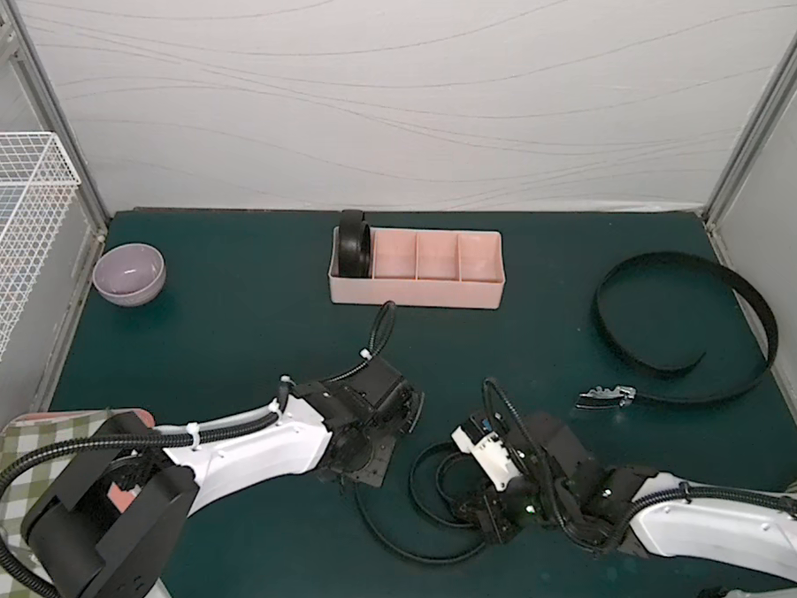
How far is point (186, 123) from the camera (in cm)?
110.1
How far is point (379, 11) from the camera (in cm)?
95.9
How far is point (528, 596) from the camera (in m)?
0.813
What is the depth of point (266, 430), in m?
0.572
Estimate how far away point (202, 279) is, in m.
1.086
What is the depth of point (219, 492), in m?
0.522
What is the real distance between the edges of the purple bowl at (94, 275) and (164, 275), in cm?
12.3
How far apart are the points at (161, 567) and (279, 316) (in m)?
0.648
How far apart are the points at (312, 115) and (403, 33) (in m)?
0.213
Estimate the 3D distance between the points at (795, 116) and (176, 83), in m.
1.003
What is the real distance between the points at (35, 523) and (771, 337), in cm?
106.4
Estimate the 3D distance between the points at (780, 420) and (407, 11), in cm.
83.4
